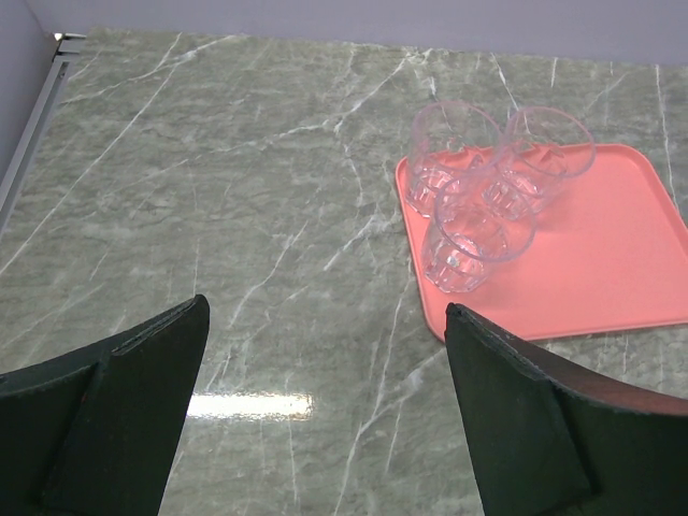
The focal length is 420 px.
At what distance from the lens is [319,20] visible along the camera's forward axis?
0.542 metres

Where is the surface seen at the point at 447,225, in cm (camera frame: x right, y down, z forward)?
(10.9, -3.7, 43.6)

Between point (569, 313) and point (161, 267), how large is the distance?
0.393m

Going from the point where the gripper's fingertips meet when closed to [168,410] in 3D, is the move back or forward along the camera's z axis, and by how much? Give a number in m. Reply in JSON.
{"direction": "back", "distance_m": 0.032}

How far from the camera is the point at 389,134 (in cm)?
49.3

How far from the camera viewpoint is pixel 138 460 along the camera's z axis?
0.101 meters

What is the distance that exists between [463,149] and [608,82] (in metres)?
0.260

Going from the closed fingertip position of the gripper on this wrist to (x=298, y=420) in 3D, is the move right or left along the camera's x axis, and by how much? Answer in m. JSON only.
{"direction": "left", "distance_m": 0.031}

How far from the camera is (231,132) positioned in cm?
47.7

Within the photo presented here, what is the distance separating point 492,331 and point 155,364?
89mm

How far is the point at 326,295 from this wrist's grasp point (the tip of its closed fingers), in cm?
25.0

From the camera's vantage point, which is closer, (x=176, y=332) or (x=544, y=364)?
(x=544, y=364)

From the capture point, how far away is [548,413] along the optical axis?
74mm

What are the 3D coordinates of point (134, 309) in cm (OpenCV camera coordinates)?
(-18.8, 4.4, 37.9)

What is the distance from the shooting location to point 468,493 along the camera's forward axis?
33.2 centimetres

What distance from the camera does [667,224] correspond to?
18.10 inches

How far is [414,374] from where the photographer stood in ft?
1.216

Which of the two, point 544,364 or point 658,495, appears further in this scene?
point 544,364

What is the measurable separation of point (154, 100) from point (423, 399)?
443 millimetres

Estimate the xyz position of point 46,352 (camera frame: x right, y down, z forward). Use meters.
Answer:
(-0.253, 0.078, 0.356)

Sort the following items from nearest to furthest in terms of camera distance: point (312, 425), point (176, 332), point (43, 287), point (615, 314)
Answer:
point (176, 332), point (312, 425), point (43, 287), point (615, 314)

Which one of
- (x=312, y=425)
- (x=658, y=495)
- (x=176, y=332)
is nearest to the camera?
(x=658, y=495)

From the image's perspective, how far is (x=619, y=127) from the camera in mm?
529

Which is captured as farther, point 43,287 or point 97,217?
point 97,217

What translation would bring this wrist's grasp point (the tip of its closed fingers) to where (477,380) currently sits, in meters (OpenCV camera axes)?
(0.043, 0.015, -0.035)

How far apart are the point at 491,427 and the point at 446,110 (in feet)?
1.575

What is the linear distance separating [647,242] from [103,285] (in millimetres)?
554
